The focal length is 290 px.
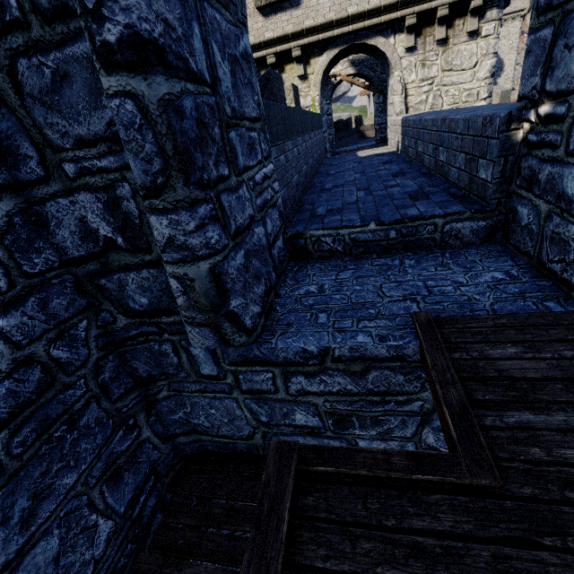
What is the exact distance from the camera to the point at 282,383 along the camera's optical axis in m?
2.96

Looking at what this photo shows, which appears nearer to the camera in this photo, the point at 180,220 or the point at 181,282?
the point at 180,220

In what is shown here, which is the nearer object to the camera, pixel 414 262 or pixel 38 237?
pixel 38 237

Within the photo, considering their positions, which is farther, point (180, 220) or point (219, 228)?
point (219, 228)

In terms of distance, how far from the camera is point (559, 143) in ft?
8.31

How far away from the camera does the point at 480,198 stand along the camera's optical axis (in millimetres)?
3762

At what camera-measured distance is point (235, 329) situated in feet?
8.01

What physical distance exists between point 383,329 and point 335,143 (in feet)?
71.0

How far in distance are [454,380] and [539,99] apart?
9.38ft

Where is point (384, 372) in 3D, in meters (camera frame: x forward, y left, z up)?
(2.65, -0.90, -0.79)

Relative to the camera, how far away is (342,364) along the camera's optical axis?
106 inches

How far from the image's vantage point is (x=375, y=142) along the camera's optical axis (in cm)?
2036

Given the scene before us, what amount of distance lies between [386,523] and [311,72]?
13.8m

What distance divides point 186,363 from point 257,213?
69.7 inches

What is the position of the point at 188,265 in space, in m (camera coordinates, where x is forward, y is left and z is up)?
(2.12, 0.73, 0.16)

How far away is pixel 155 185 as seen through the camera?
1857 millimetres

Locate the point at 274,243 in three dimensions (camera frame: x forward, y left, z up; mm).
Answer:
(3588, 151, 544)

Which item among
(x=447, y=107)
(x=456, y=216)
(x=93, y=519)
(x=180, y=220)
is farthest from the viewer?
(x=447, y=107)

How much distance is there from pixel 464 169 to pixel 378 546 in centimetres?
467

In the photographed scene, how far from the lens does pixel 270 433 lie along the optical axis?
344cm

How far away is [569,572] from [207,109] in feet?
10.3

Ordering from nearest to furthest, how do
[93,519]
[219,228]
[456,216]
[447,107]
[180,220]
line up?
[180,220] < [219,228] < [93,519] < [456,216] < [447,107]

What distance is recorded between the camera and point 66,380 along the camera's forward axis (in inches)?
102
